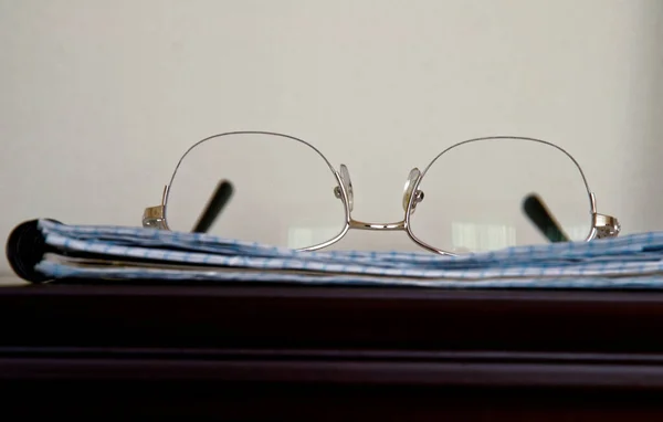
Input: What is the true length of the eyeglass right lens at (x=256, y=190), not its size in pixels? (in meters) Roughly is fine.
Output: Approximately 0.05 metres.
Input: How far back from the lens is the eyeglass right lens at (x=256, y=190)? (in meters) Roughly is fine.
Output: Approximately 0.28 metres.
